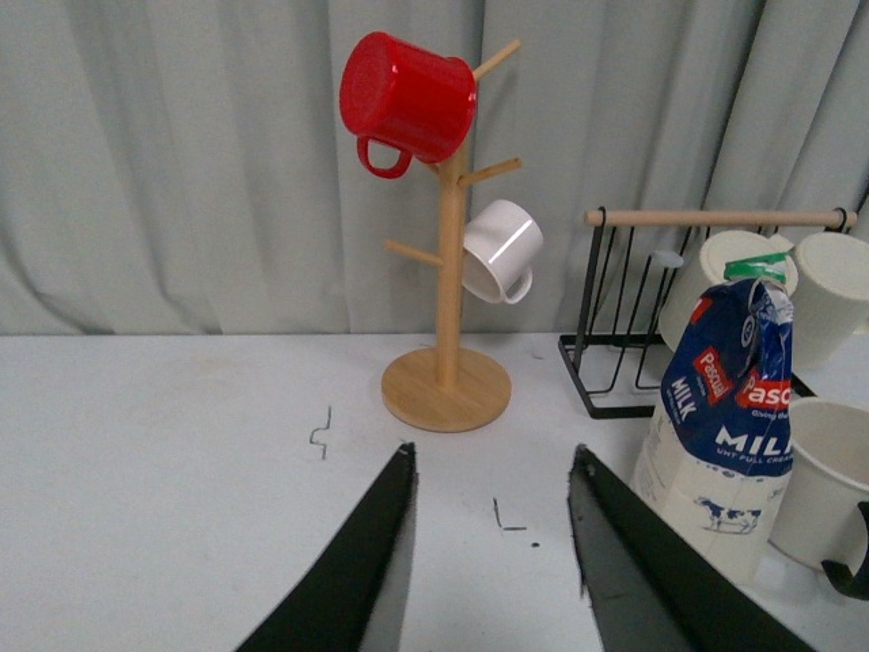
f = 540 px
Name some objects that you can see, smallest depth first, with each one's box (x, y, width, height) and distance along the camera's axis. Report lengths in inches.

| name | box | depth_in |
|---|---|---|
| milk carton | [631, 280, 162, 304] | 11.7 |
| red mug | [339, 33, 138, 146] | 13.3 |
| white mug | [770, 398, 99, 175] | 13.9 |
| white mug | [792, 232, 77, 139] | 16.7 |
| white mug | [659, 230, 139, 122] | 16.8 |
| white mug | [463, 200, 80, 104] | 18.5 |
| wooden mug tree | [382, 39, 139, 393] | 20.5 |
| black wire rack | [558, 206, 297, 214] | 24.2 |

